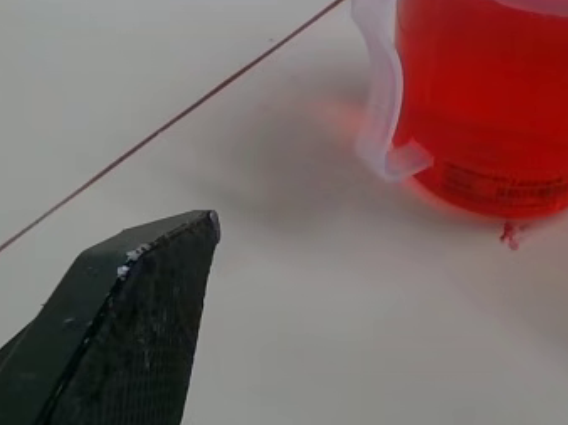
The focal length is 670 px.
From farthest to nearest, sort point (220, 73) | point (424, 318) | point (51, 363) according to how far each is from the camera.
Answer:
point (220, 73), point (424, 318), point (51, 363)

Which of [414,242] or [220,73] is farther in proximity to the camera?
[220,73]

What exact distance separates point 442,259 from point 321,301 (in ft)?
0.13

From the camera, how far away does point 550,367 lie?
17.8cm

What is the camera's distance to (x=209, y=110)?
25.7 cm

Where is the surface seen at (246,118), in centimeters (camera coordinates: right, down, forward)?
(-1.3, -3.5, 25.2)

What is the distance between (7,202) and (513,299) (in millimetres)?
165

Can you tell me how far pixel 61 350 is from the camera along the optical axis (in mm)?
65

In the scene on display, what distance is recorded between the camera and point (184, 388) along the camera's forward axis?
0.294ft

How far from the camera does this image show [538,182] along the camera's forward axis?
193 millimetres

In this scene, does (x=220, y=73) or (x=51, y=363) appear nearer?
(x=51, y=363)

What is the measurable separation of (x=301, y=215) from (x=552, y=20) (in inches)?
3.98

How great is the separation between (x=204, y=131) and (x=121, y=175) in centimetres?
3.3

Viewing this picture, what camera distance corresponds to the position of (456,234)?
0.21 m

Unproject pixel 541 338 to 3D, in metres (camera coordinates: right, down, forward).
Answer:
(0.074, 0.037, 0.184)

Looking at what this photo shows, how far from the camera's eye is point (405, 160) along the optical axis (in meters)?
0.20

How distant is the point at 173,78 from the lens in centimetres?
27.0

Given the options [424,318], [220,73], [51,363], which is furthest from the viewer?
[220,73]

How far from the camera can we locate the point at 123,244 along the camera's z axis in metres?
0.08

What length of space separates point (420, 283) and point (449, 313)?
0.043 feet

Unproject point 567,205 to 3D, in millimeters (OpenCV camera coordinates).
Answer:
(92, -2, 206)

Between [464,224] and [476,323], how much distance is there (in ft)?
0.12
